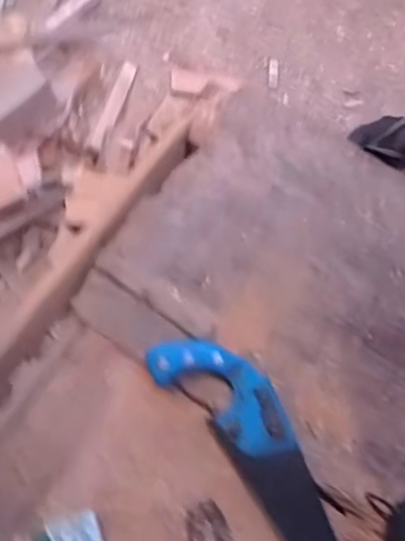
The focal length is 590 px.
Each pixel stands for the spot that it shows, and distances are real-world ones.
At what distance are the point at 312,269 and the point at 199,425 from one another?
0.220m

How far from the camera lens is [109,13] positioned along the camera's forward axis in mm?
1461

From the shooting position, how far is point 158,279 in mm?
686

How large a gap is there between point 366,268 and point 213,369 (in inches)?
8.39

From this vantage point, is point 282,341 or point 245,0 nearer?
point 282,341

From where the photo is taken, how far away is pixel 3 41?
4.352 ft

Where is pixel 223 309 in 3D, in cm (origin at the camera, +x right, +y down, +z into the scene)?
(2.5, 4.3, 68.0)

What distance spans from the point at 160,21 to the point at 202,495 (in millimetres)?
1224

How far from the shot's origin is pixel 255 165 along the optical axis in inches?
28.19

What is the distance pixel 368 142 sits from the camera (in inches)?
54.90

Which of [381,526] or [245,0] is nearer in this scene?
[381,526]

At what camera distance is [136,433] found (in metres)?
0.676

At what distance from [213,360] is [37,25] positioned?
105.8 cm

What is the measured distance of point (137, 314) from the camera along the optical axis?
678 millimetres

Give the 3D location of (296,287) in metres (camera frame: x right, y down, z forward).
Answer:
(0.110, 0.018, 0.685)

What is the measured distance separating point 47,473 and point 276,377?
0.534m

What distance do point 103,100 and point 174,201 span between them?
2.641ft

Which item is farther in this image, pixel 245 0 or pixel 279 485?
pixel 245 0

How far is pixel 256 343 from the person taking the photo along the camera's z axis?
2.194 feet

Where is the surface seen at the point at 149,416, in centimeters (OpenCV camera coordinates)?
(-5.8, 16.0, 68.4)

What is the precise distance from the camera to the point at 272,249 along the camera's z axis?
0.695 m
